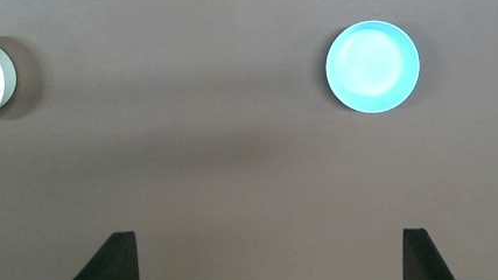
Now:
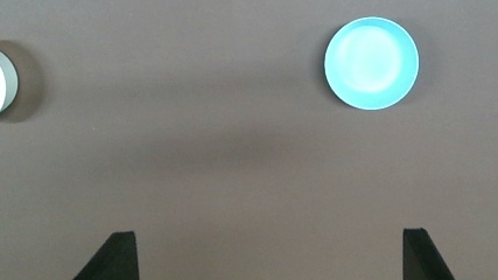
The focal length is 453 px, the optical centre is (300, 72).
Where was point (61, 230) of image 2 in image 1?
[56, 229]
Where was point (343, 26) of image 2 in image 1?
[345, 29]
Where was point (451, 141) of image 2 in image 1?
[450, 146]
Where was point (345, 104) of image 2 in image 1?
[346, 107]
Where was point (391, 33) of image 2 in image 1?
[392, 37]
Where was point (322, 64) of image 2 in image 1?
[323, 67]
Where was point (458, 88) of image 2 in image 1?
[458, 92]
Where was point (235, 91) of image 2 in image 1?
[235, 92]
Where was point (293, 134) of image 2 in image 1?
[292, 136]
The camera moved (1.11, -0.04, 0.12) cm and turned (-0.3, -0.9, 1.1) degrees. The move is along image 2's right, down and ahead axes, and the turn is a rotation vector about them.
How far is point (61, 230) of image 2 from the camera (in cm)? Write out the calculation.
In image 1: (56, 229)
Lens distortion: small
Without the rotation = (56, 229) rotated by (0.3, 0.9, -1.1) degrees = (69, 230)
Parallax in x = 69 - 61 = 8 px, too small to triangulate
Depth ≈ 67.0 cm
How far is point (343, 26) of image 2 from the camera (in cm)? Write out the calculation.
In image 1: (345, 29)
Lens distortion: small
Without the rotation = (345, 29) rotated by (0.3, 0.9, -1.1) degrees = (351, 26)
Parallax in x = 351 - 343 = 8 px, too small to triangulate
Depth ≈ 61.0 cm
